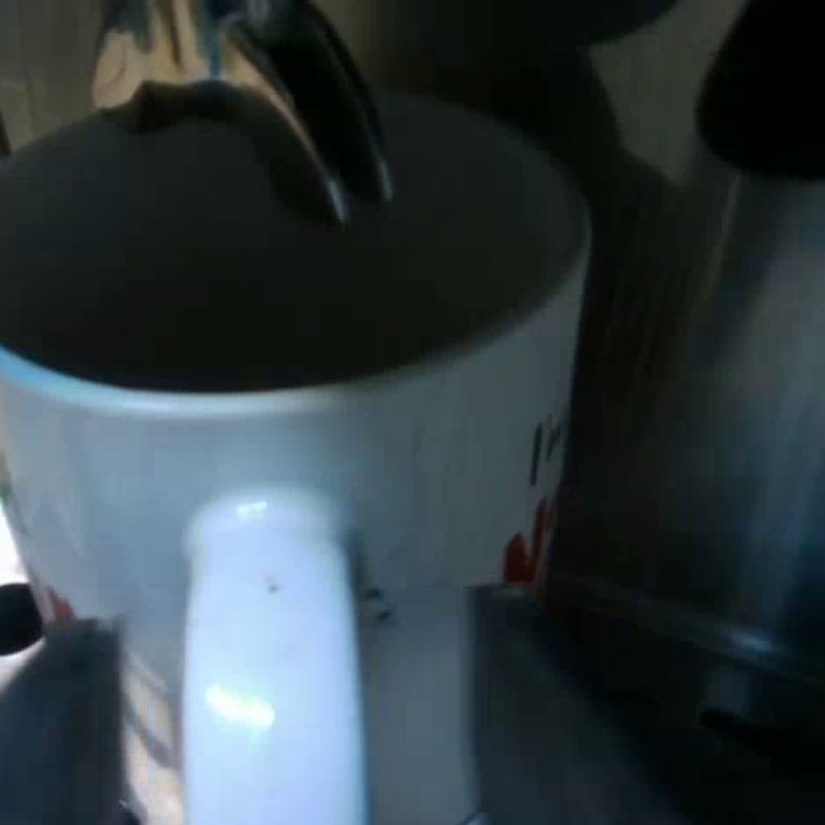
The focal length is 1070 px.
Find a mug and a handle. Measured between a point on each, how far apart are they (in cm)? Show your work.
Mug: pixel (268, 428), depth ~ 10.8 cm
Handle: pixel (272, 713), depth ~ 9.2 cm
Gap across the image ~ 2.5 cm
Depth gap = 10.8 - 9.2 = 1.6 cm
Total distance = sqrt(gap across the image**2 + depth gap**2) = sqrt(2.5**2 + 1.6**2) = 3.0 cm
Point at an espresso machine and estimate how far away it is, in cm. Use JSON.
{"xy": [712, 512], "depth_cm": 17.5}
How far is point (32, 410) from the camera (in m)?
0.11
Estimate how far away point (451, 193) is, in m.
0.14
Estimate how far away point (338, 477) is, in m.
0.12
